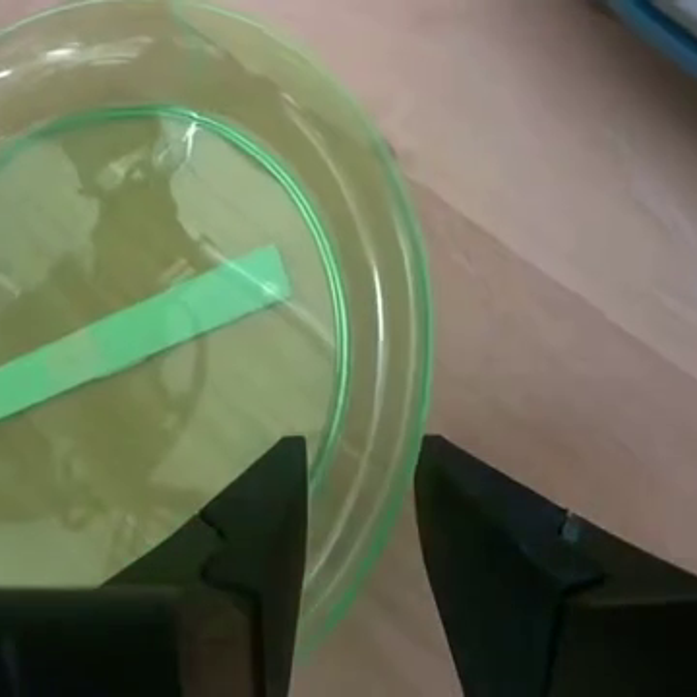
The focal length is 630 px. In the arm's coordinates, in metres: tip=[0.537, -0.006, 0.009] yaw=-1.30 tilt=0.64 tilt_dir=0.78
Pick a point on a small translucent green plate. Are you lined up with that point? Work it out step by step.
Small translucent green plate: at (103, 332)
Going straight down, the gripper lands at: (366, 461)
Error right in the image ≈ -0.057 m
Error up in the image ≈ 0.027 m
Image right, in the arm's axes = (cos(yaw), sin(yaw)) = (cos(-1.30), sin(-1.30)) = (0.267, -0.964)
Image up, in the arm's axes = (-sin(yaw), cos(yaw)) = (0.964, 0.267)
Move = error right × image right + error up × image up = -0.057 × (0.267, -0.964) + 0.027 × (0.964, 0.267) = (0.011, 0.062) m
New position = tip + move = (0.537, -0.006) + (0.011, 0.062) = (0.548, 0.056) m
Distance to move = √(0.011² + 0.062²) = 0.063 m
Lined up (within 0.02 m)? 0.063 ≥ 0.02, so no
